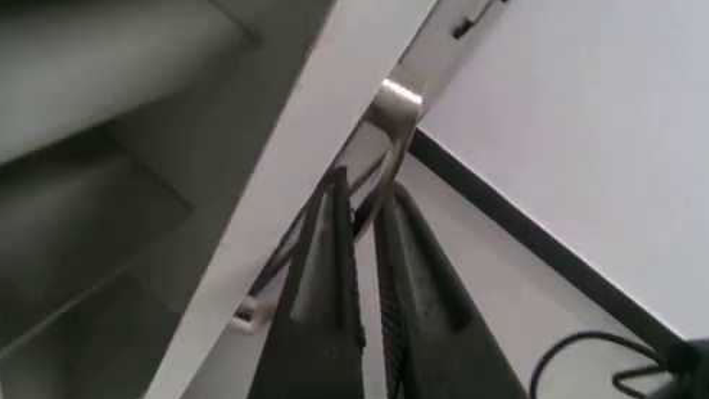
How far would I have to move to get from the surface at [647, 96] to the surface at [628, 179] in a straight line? approximately 185 millimetres
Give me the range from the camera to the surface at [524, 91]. approximately 1039 millimetres
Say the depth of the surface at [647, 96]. approximately 1067 millimetres
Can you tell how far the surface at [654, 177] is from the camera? approximately 1094 millimetres
